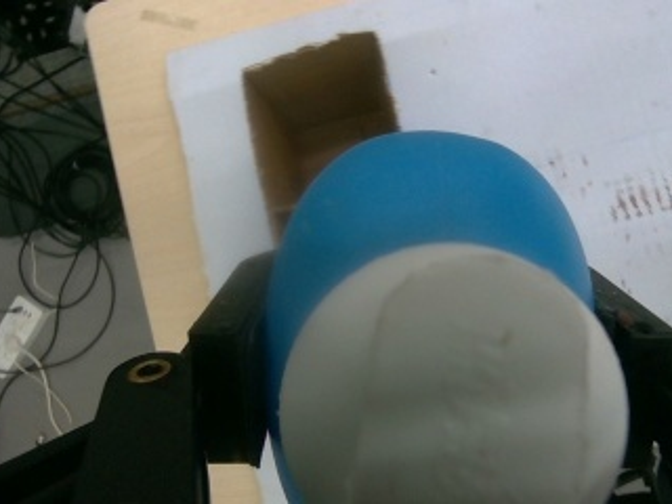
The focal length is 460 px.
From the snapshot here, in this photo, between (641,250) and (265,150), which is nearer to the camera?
(265,150)

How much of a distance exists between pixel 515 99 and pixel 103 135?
1.093m

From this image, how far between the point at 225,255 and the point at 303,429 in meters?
0.452

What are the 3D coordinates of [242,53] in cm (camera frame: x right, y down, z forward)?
(-10.0, -21.3, 49.5)

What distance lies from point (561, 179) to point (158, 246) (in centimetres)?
43.4

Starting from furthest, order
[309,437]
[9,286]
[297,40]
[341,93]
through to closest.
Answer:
[9,286], [297,40], [341,93], [309,437]

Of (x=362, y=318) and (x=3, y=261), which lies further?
(x=3, y=261)

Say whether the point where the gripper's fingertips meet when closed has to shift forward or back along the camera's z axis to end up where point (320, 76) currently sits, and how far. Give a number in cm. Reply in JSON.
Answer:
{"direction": "forward", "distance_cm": 24.3}

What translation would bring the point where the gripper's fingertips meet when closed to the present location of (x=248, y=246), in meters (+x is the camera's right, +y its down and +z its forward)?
(-0.108, -0.013, 0.379)

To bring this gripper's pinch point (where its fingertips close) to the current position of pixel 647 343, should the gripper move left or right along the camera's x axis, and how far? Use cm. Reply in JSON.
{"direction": "right", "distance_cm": 3.3}

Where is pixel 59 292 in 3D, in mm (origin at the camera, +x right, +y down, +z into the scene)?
(-743, 111, 1270)

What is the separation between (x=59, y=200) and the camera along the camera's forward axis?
122.4cm

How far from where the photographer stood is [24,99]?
123.2 centimetres

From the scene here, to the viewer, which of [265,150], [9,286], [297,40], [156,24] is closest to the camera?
[265,150]

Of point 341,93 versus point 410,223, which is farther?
point 341,93

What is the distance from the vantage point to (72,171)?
3.992 feet

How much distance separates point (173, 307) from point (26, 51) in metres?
1.062

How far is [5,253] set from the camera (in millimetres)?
1291

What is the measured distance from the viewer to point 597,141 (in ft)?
1.418

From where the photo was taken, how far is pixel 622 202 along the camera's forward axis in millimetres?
429

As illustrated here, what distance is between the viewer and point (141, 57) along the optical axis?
1.712ft

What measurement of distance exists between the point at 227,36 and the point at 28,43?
0.963 meters

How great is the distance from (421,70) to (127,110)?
0.329 metres

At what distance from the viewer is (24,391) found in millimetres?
1293

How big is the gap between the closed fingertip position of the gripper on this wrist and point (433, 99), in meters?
0.390

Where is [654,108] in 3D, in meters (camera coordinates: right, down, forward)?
(0.311, -0.141, 0.424)

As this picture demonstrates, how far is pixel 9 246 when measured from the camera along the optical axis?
1288 mm
